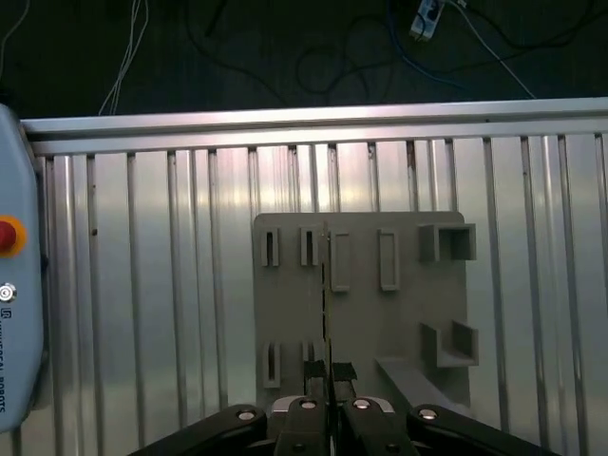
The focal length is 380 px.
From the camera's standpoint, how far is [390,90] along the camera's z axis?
1.24 m

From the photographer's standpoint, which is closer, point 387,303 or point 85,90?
point 387,303

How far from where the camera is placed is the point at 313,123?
37.7 centimetres

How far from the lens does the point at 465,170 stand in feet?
1.24

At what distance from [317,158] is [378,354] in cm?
20.1

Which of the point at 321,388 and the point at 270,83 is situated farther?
the point at 270,83

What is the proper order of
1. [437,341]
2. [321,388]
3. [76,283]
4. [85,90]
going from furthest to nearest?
[85,90] > [76,283] > [437,341] > [321,388]

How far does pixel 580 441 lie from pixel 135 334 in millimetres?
453

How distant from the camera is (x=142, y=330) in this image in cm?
36.3

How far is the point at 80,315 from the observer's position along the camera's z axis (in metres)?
0.36

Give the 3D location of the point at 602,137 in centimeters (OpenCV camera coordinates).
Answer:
(31.1, -10.0, 38.5)

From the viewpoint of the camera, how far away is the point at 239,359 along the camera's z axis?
0.36 meters

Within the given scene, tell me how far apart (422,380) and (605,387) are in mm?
227

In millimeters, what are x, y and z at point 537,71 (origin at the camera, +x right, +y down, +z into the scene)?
(798, -550, 1264)

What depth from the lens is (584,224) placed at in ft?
1.25

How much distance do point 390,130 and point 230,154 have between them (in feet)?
0.53

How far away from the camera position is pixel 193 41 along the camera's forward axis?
1.22 metres

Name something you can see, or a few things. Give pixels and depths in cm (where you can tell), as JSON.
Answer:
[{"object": "pendant", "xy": [19, 286], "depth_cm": 32.7}, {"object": "holder plate", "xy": [399, 314], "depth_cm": 36.4}, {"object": "ram", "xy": [328, 295]}]
